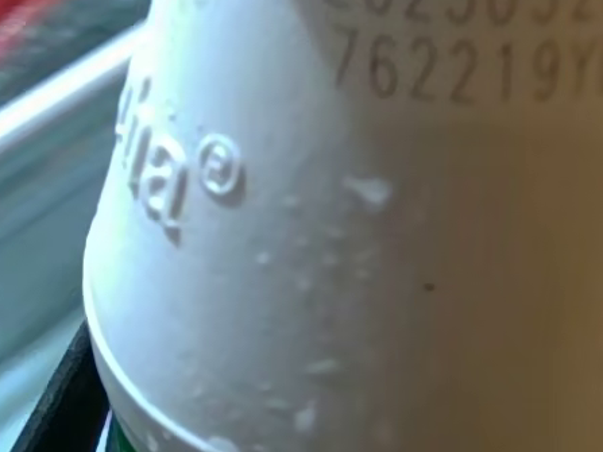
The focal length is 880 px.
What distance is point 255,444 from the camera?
6.6 cm

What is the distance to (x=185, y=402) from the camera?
0.068 metres

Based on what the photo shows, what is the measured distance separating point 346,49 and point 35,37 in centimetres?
27.3

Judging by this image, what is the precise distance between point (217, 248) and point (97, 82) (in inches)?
10.02

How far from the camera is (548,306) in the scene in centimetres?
6.1

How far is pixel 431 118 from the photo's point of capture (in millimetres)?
56

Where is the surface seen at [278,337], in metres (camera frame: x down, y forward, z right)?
(0.008, 0.063, -0.002)

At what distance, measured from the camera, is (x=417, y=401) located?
0.204 ft

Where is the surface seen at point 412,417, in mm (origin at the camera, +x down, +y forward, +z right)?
(14, 63, 8)

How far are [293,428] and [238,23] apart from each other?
1.14 inches

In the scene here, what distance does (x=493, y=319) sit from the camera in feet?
0.199

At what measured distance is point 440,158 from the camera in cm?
5.7

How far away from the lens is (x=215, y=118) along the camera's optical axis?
0.202ft

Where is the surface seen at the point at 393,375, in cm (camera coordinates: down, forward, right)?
(1.1, 6.2, 0.7)

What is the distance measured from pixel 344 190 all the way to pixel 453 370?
0.015 meters

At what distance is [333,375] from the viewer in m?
0.062

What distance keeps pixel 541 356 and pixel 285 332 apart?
18mm
